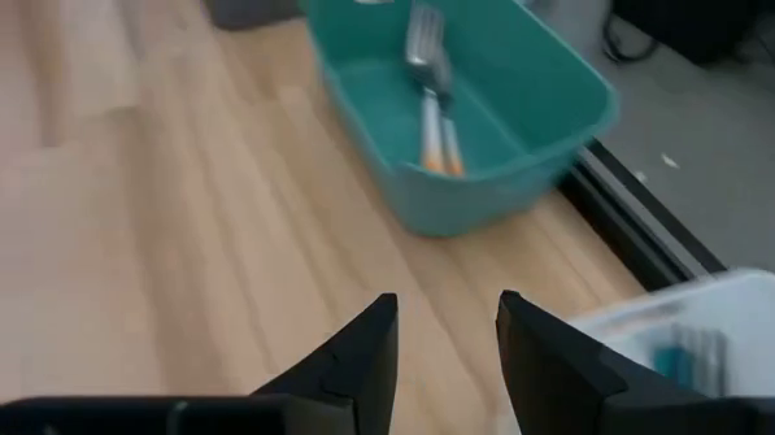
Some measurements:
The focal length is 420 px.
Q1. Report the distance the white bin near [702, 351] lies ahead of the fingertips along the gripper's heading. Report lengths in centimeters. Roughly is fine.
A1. Looks like 9 cm.

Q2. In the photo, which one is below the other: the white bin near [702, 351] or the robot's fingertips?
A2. In the photo, the white bin near [702, 351] is below the robot's fingertips.

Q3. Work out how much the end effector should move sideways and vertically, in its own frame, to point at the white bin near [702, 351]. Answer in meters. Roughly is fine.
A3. Move the gripper 0.14 m to the right and 0.08 m down.

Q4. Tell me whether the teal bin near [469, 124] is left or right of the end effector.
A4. Hmm, right.

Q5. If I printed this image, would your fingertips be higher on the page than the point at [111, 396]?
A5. Yes.

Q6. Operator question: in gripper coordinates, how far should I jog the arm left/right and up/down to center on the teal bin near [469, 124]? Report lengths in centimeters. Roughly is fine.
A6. In the gripper frame, pointing the fingers straight at the teal bin near [469, 124] calls for a shift of 3 cm to the right and 2 cm up.

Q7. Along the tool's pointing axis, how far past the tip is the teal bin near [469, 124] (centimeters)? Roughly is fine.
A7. About 24 cm along the axis.

